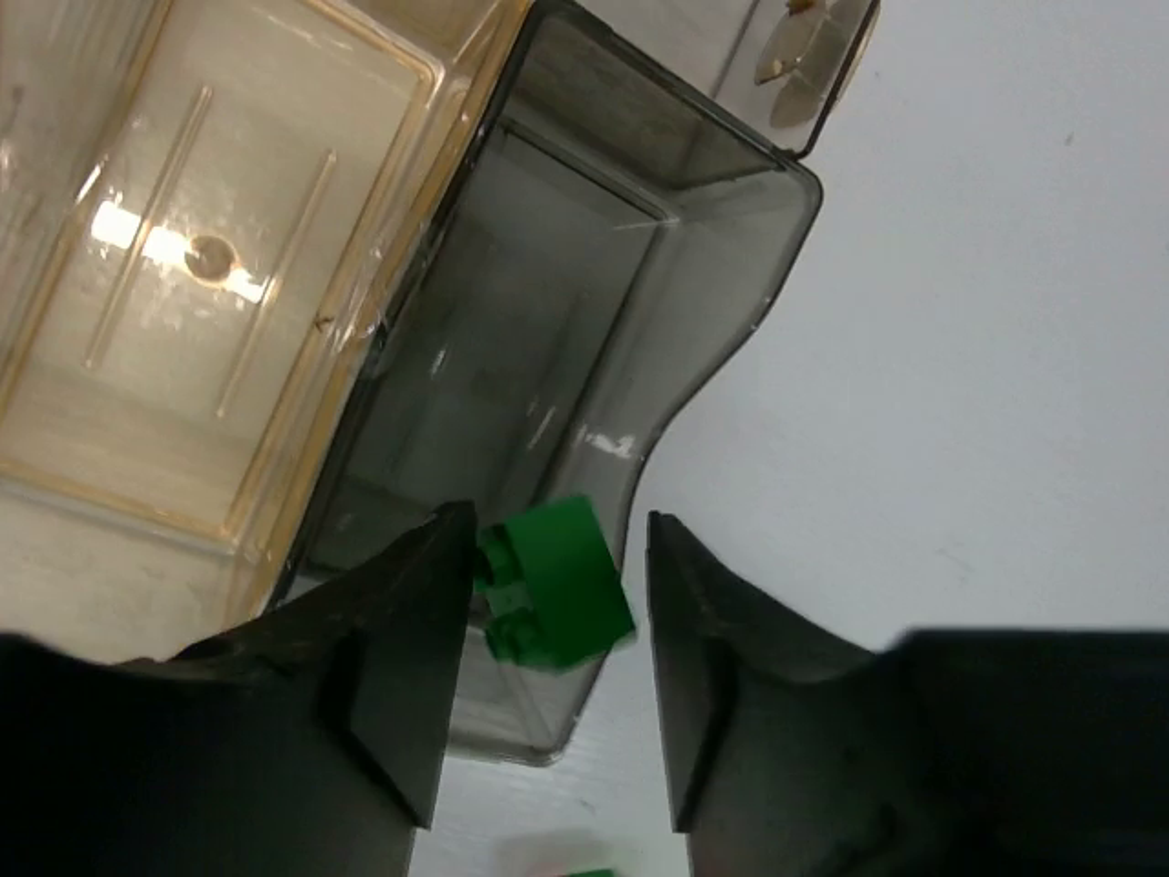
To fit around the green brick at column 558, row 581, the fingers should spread three centimetres.
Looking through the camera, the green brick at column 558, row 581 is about fourteen centimetres away.
